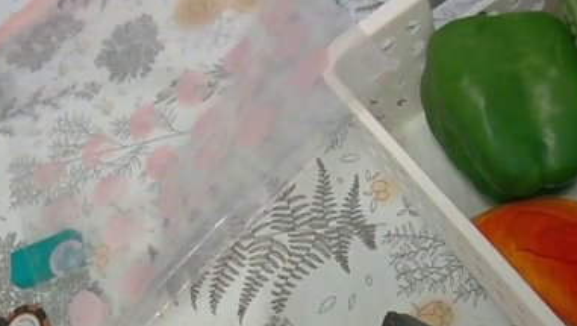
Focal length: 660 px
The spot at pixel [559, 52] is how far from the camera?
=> 0.325 m
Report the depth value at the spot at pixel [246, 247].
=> 0.394 m
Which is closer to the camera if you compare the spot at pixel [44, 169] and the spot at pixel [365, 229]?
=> the spot at pixel [365, 229]
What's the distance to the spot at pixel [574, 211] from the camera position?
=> 0.305 m
